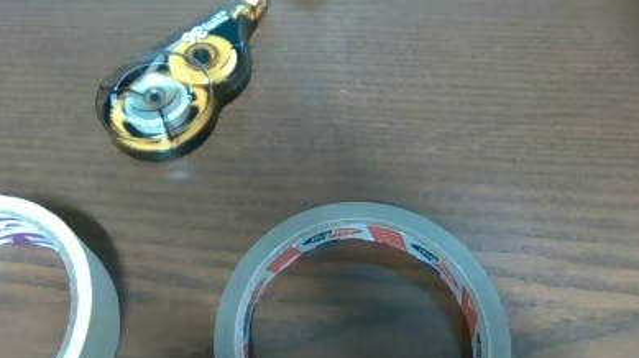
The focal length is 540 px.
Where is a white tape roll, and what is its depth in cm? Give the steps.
Pixel: (367, 222)
Opposite edges: (216, 348), (510, 348)
Size in pixels = 510 - 216 = 294 px
Actual size ≈ 9.2 cm
Depth = focal length * actual size / size in pixels = 540 * 9.2 / 294 = 16.9 cm
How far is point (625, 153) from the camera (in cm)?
21.3
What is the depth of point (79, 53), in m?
0.246
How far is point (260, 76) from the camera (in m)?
0.237
